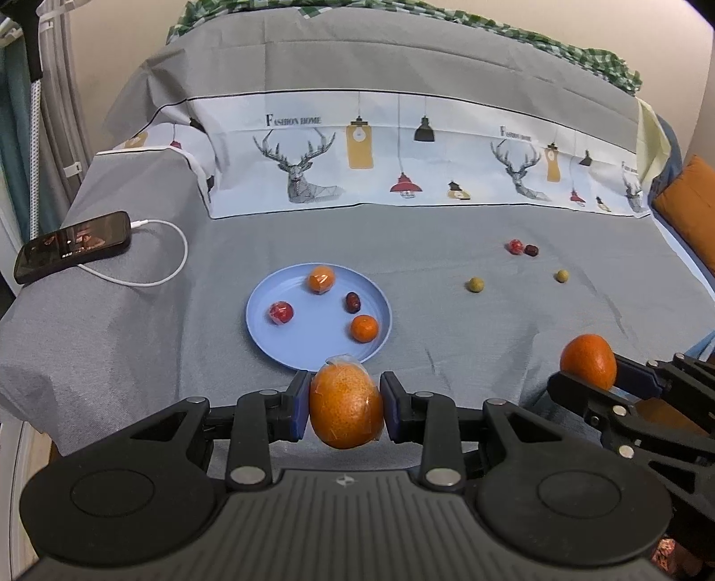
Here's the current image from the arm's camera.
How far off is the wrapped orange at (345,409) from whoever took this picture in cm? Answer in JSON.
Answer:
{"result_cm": 11.7}
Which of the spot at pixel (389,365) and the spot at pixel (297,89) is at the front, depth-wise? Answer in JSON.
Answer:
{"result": "spot at pixel (389,365)"}
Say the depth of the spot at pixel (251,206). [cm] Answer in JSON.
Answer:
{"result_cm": 65.8}
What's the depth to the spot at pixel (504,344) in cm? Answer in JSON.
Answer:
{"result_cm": 44.9}
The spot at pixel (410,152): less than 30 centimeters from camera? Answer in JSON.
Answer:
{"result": false}
